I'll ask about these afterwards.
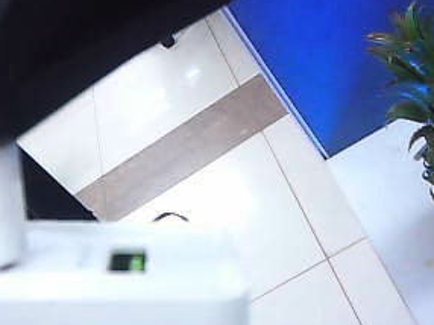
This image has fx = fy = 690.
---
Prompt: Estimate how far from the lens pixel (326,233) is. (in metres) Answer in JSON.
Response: {"value_m": 1.8}

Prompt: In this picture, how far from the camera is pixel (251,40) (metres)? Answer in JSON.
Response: {"value_m": 0.7}

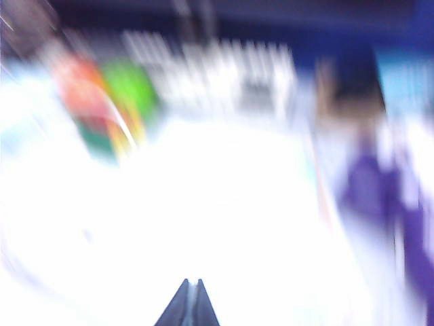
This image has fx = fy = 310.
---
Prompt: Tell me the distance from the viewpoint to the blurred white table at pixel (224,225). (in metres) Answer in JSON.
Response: {"value_m": 0.3}

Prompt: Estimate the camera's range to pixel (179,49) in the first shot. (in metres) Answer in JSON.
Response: {"value_m": 2.9}

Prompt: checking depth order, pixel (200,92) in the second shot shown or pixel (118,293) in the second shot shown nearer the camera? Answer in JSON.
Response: {"value": "pixel (118,293) in the second shot shown"}

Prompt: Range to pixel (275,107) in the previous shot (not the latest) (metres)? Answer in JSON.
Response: {"value_m": 2.2}

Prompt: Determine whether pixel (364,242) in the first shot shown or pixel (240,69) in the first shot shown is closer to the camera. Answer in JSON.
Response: {"value": "pixel (364,242) in the first shot shown"}

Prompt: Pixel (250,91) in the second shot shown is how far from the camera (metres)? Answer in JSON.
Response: {"value_m": 0.5}

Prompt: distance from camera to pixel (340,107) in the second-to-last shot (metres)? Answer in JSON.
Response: {"value_m": 0.8}

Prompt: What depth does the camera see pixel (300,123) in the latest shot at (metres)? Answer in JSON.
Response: {"value_m": 0.5}

